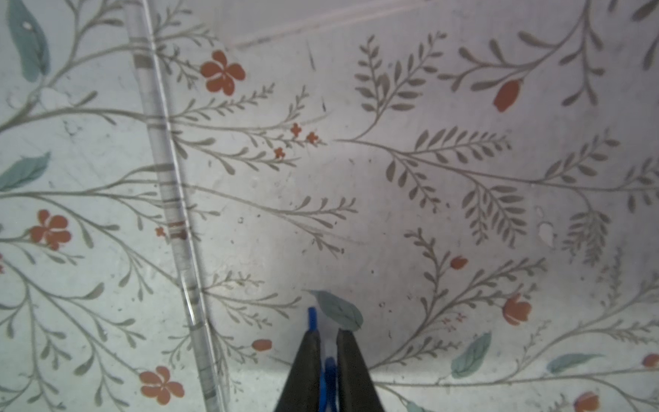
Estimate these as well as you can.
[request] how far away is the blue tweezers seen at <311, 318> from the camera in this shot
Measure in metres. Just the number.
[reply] 0.104
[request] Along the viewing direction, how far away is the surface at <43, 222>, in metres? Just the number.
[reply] 0.096
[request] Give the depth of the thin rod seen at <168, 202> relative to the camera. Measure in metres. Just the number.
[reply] 0.095
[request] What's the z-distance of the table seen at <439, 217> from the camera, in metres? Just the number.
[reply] 0.097
